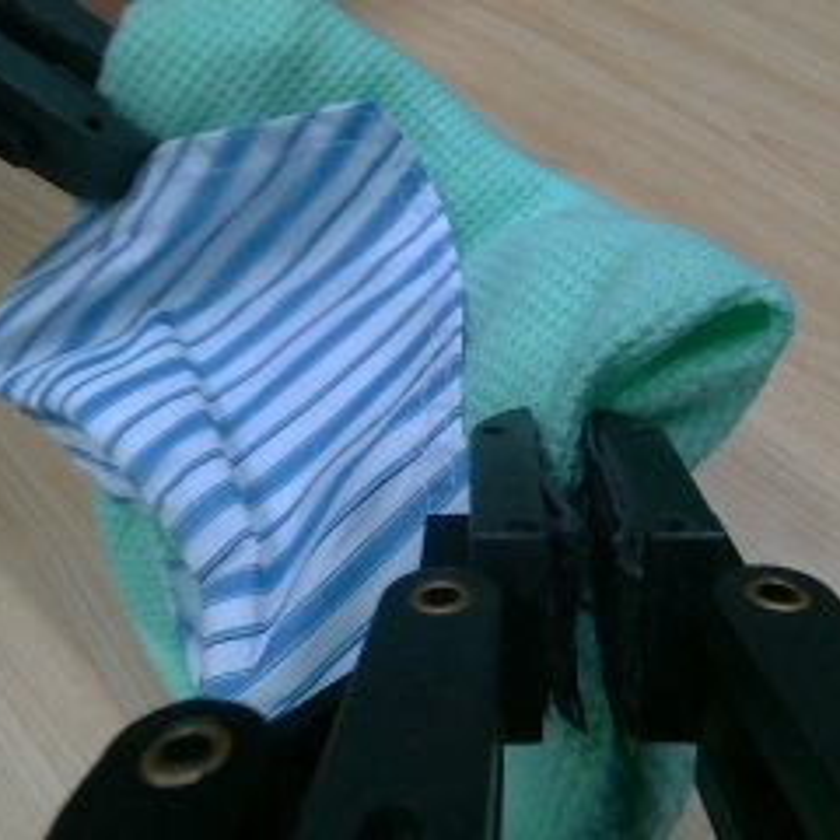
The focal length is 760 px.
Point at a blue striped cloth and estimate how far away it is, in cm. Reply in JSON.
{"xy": [222, 341], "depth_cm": 15.1}
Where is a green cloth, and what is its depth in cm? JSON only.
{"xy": [624, 316], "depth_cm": 10.2}
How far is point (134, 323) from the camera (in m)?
0.150
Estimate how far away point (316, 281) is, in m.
0.154
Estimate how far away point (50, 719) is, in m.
0.189
